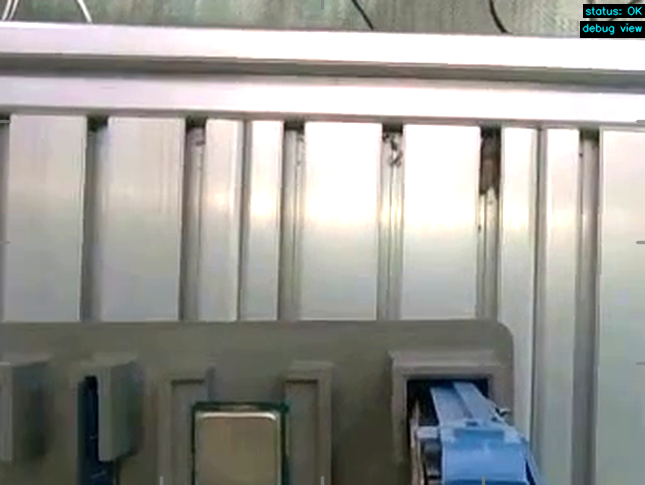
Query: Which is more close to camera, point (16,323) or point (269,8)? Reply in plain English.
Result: Point (16,323), it seems.
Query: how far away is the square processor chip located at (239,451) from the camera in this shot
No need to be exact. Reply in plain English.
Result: Roughly 11 inches.
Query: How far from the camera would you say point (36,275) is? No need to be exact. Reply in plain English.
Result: That's 13 inches.
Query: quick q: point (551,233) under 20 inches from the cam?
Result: Yes.
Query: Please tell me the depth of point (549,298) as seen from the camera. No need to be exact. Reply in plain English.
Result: Looks like 12 inches.
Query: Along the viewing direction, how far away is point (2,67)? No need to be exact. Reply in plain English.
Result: Somewhere near 13 inches.
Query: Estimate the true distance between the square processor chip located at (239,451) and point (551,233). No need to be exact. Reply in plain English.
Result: Estimated: 6 inches.
